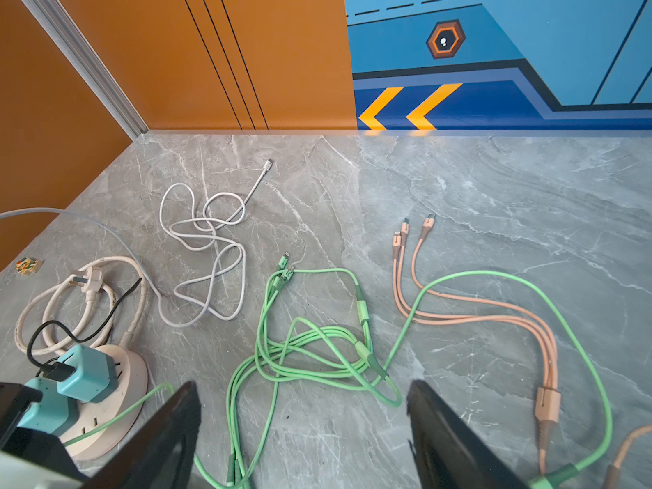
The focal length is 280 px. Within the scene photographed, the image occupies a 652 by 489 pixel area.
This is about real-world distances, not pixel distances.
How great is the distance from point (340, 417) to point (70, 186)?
74.9cm

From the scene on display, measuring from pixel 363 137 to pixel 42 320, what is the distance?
573mm

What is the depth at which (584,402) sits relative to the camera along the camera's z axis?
0.776 ft

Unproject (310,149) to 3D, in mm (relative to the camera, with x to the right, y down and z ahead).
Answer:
(-31, -160, 491)

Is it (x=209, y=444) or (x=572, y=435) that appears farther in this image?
(x=209, y=444)

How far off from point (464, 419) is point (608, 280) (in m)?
0.187

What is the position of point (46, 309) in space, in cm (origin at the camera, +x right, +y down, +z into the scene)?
(-42.4, 9.3, 38.6)

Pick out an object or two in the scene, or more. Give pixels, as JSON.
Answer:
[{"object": "tangled white cable", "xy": [208, 236]}]

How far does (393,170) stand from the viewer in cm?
41.9

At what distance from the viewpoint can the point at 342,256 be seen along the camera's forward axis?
351mm

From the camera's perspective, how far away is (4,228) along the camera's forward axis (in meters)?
0.493

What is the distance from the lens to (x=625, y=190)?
33.2 cm

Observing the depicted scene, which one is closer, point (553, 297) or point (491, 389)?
point (491, 389)

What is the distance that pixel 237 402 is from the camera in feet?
0.905

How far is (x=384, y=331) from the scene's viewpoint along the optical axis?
0.291m

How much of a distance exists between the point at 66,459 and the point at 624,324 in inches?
17.03

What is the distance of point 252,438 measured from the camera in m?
0.257

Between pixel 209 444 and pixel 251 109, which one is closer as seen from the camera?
pixel 209 444
